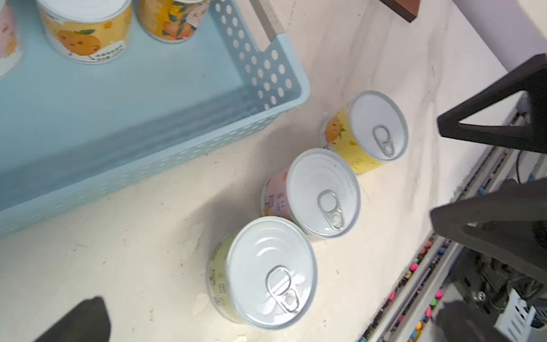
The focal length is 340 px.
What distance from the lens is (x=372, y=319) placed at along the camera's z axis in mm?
365

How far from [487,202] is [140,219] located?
0.254m

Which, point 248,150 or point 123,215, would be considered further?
point 248,150

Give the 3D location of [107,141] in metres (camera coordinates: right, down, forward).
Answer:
(-0.145, -0.026, 0.300)

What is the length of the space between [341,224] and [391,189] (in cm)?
14.2

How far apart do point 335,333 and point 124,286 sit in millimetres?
195

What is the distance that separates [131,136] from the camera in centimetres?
30.9

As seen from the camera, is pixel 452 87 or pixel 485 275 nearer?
pixel 485 275

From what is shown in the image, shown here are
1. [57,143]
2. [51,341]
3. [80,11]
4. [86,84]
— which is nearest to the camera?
[51,341]

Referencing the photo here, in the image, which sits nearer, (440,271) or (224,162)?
(224,162)

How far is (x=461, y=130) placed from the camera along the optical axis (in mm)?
260

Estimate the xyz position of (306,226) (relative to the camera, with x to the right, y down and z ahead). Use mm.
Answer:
(27, 41, 291)

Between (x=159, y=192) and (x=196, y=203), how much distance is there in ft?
0.111

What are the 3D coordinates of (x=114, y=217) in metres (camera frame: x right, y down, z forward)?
(-0.131, 0.034, 0.291)

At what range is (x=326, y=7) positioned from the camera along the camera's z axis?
45.9 cm

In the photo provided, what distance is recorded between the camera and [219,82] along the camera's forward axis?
35.8 centimetres

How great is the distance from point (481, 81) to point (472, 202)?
477 mm

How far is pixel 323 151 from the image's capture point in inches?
12.44

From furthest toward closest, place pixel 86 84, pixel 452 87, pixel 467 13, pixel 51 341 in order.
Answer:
1. pixel 467 13
2. pixel 452 87
3. pixel 86 84
4. pixel 51 341

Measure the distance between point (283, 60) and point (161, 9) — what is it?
4.77 inches

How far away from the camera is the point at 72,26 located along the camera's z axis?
0.259 meters

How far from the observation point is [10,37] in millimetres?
256

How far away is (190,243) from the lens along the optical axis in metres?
0.309
